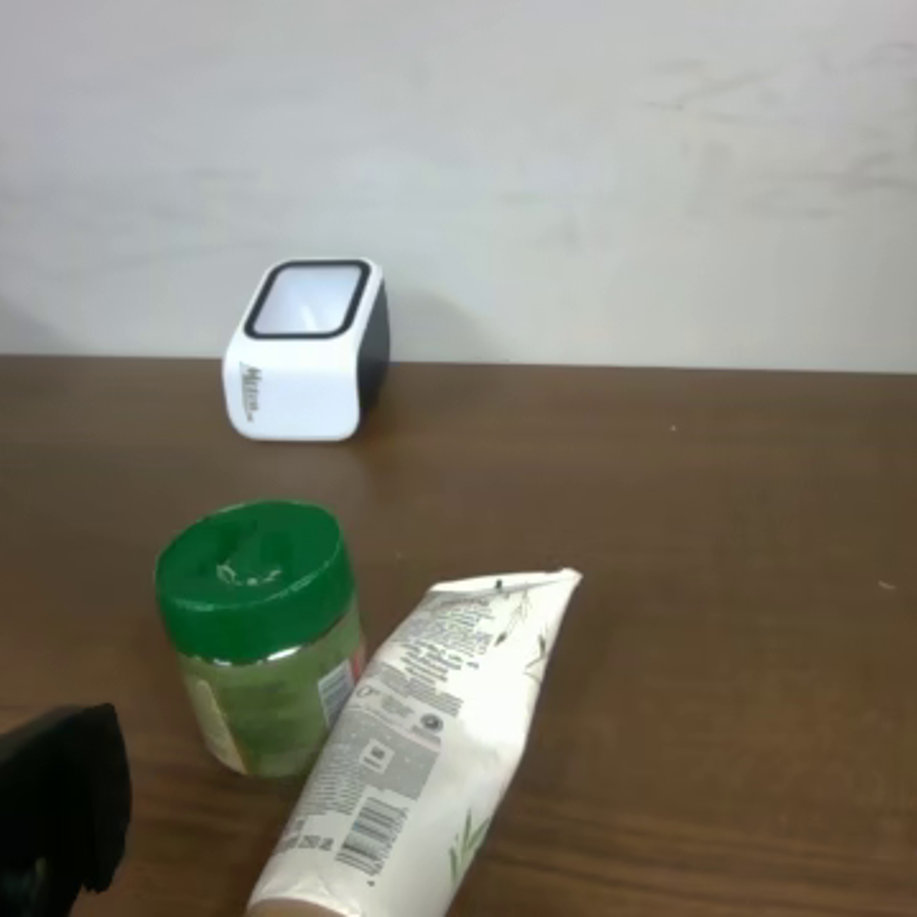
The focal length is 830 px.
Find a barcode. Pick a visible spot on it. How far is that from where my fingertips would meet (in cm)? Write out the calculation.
Where the fingertips would meet: pixel (513, 759), depth ≈ 9.5 cm
Barcode: pixel (357, 829), depth ≈ 23.4 cm
Forward = object depth − fingertip depth = 23.4 − 9.5 = 13.9 cm
Right of the fingertips ≈ -4.4 cm
Down from the fingertips ≈ 7.1 cm
Total distance = √(forward² + right² + down²) = √(13.9² + (-4.4)² + 7.1²) = 16.2 cm
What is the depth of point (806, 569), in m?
0.402
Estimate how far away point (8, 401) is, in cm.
63.4
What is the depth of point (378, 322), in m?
0.582
